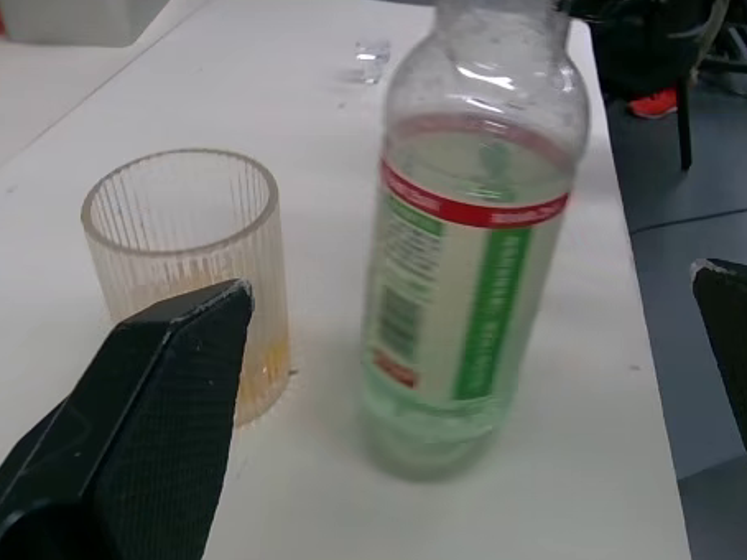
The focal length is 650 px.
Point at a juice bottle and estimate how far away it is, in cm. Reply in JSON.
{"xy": [487, 101], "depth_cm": 18.3}
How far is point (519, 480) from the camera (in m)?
0.252
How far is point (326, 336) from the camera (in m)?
0.309
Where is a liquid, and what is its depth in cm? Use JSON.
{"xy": [425, 430], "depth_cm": 24.4}
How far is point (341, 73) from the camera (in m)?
0.545
